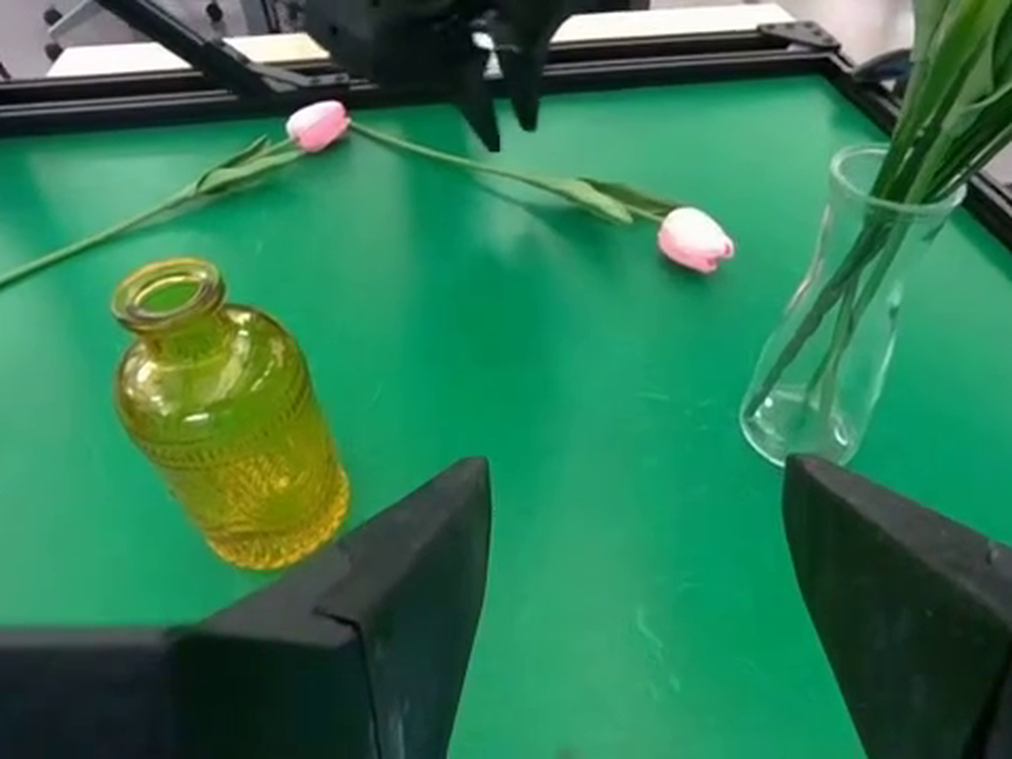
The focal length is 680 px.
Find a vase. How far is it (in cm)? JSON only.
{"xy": [823, 367], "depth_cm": 29.7}
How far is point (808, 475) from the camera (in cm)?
9.6
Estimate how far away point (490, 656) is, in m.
0.264
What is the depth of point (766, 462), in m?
0.331
